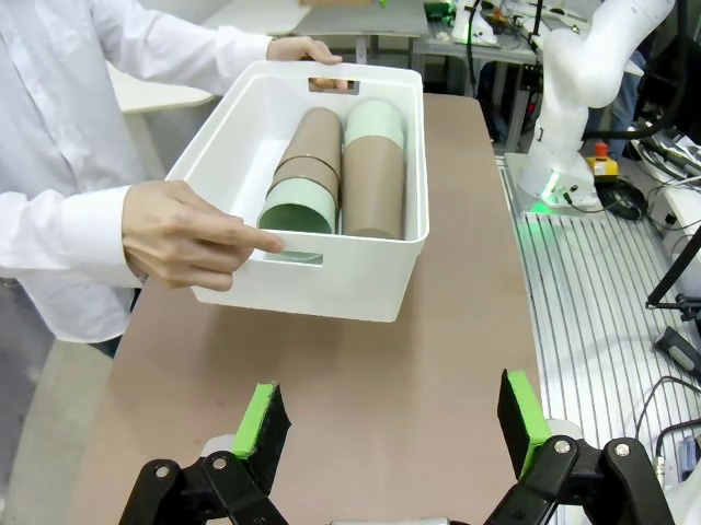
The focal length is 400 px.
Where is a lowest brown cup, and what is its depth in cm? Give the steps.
Position in the image: (308, 168)
Opposite edges: (276, 172), (339, 185)
Size in the image = √((339 - 276)² + (185 - 172)²) = 64 px
Physical size ≈ 7.1 cm
Distance from the camera = focal length × physical size / size in the image = 400 × 7.1 / 64 = 44.4 cm
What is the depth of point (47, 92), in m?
0.374
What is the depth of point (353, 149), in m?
0.473
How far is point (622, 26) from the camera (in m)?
0.513
